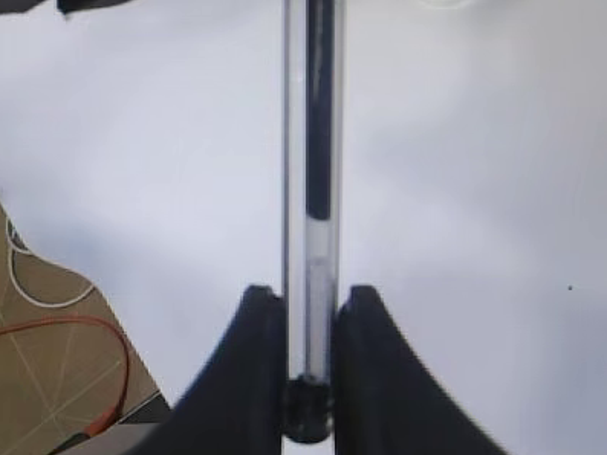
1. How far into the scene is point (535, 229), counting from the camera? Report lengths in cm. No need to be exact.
The depth is 41 centimeters.
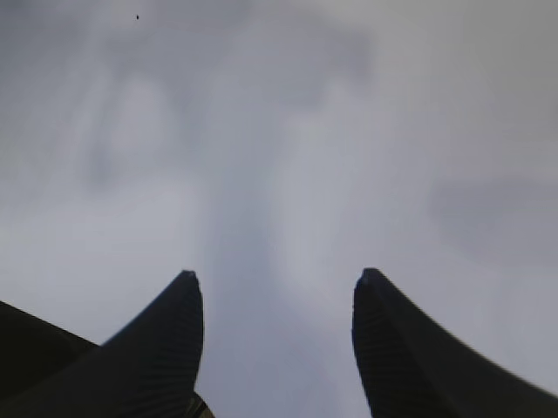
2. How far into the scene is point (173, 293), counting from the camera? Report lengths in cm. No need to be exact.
The depth is 10 centimeters.
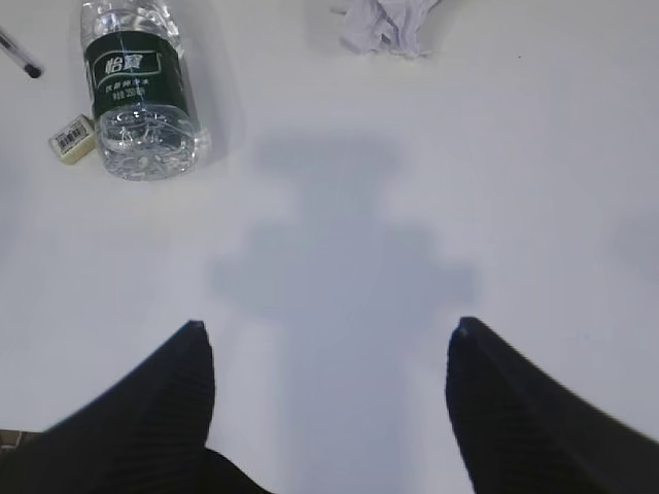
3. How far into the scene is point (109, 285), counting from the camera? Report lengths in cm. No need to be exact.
The depth is 35 centimeters.
